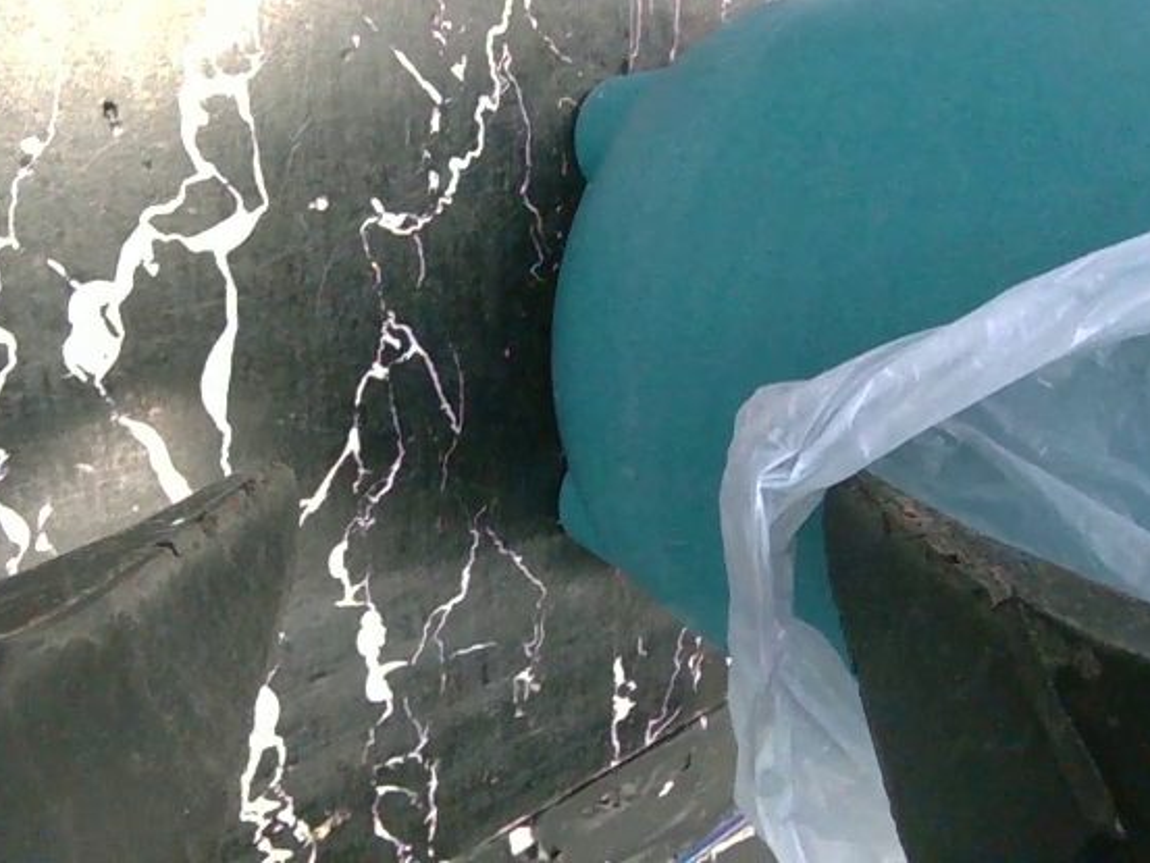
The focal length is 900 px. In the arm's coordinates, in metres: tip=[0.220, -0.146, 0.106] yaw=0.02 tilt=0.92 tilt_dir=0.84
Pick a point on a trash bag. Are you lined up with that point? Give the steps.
Trash bag: pixel (1105, 437)
Going straight down, the gripper lands at: (299, 371)
Error right in the image ≈ 0.049 m
Error up in the image ≈ 0.012 m (measured parallel to the ground, though from here the point appears below the landing spot)
Image right, in the arm's axes = (cos(yaw), sin(yaw)) = (cos(0.02), sin(0.02)) = (1.000, 0.020)
Image up, in the arm's axes = (-sin(yaw), cos(yaw)) = (-0.020, 1.000)
Move = error right × image right + error up × image up = 0.049 × (1.000, 0.020) + 0.012 × (-0.020, 1.000) = (0.049, 0.013) m
Goal = tip + move = (0.220, -0.146) + (0.049, 0.013) = (0.269, -0.133) m
Distance to move = √(0.049² + 0.013²) = 0.051 m
Lined up (within 0.02 m)? 0.051 ≥ 0.02, so no
